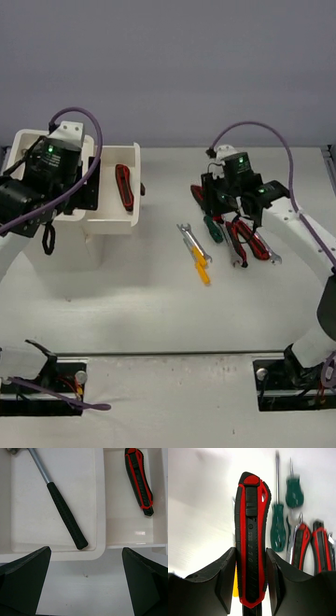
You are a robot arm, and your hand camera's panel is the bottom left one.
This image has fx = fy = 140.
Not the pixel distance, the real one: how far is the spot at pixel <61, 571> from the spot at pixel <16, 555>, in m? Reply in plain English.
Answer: About 0.284 m.
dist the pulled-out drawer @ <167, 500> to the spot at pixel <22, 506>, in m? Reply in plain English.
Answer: approx 0.267 m
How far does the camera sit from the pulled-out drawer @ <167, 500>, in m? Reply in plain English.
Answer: Somewhere near 0.235 m.
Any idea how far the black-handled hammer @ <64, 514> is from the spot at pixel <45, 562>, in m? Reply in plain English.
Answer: Close to 0.114 m.
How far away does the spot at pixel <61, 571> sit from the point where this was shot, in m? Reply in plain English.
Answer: It's roughly 0.492 m from the lens.
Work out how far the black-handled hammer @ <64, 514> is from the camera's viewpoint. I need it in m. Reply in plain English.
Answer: Approximately 0.235 m.
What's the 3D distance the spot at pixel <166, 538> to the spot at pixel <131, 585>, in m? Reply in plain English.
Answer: Approximately 0.161 m.
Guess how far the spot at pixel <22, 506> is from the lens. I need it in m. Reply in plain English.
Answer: Roughly 0.263 m.
